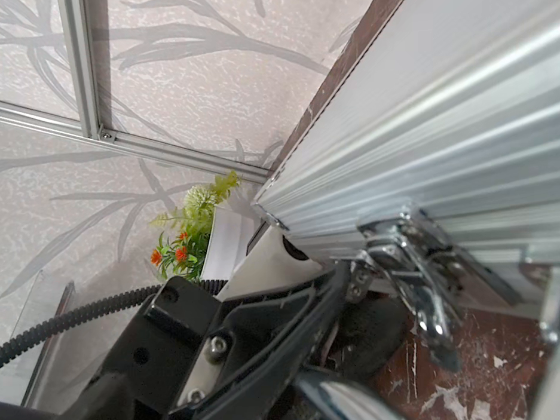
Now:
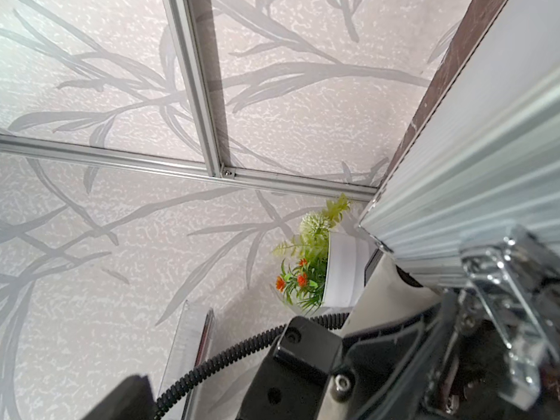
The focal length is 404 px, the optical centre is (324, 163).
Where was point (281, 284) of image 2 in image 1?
[157, 257]
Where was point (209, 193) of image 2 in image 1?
[82, 155]
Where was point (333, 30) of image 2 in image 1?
[239, 0]
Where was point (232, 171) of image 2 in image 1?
[112, 134]
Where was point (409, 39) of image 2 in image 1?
[314, 24]
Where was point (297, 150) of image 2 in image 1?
[189, 121]
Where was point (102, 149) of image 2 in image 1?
out of view
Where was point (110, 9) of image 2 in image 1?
out of view
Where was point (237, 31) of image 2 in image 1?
out of view
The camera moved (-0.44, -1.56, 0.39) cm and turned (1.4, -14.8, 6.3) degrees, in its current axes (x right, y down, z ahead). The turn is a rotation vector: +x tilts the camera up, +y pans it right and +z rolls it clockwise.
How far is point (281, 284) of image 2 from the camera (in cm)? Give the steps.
In image 1: (157, 257)
Lens distortion: small, but non-square pixels can throw off triangulation
Depth ≈ 75.2 cm
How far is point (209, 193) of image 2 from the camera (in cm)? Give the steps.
In image 1: (82, 155)
Lens distortion: small
Corrected for the turn = (82, 155) rotated by (-1.4, 14.8, -6.3) degrees = (208, 184)
Parallax in y = 184 - 193 = -9 px, too small to triangulate
Depth ≈ 98.4 cm
